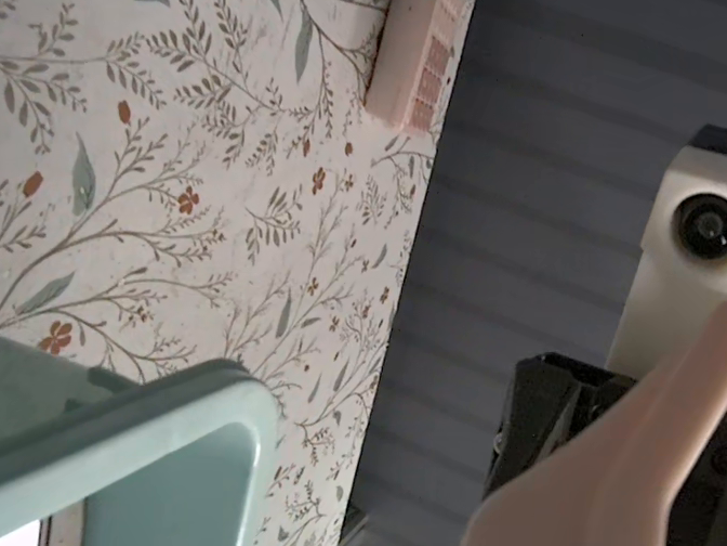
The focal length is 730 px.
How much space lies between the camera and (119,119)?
0.34 metres

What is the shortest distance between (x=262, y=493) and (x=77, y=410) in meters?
0.08

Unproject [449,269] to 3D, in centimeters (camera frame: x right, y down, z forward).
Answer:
(9.7, -0.2, 78.2)

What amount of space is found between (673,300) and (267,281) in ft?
1.04

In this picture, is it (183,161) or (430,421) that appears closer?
(183,161)

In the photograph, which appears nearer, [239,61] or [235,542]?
[235,542]

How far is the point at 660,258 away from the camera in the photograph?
21.1cm

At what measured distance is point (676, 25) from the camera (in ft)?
2.17

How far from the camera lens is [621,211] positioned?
27.48 inches

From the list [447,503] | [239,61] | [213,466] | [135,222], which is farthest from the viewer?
[447,503]

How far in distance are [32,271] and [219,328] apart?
0.14 m

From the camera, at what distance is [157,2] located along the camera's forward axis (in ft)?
1.12

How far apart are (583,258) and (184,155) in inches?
17.89

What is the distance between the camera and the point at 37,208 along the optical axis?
0.32 m

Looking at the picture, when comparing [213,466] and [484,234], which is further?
[484,234]

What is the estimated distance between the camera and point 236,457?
21.5cm

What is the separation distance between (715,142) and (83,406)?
0.577 feet

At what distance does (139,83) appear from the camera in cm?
34.7

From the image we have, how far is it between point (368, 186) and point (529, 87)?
0.802ft

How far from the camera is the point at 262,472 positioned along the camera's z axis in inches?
8.68

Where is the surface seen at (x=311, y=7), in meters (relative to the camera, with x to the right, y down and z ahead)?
(-0.023, -0.137, 0.438)

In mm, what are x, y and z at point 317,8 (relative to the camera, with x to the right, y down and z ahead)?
(-20, -139, 445)

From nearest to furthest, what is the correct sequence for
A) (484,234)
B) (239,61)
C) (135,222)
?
(135,222)
(239,61)
(484,234)
